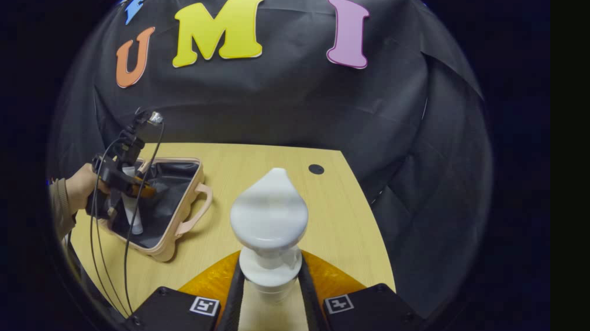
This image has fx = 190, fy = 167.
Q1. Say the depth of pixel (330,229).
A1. 42.5 cm

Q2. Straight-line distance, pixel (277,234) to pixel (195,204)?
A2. 44.3 cm

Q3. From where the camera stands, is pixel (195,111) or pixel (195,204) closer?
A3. pixel (195,204)

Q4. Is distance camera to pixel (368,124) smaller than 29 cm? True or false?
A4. false

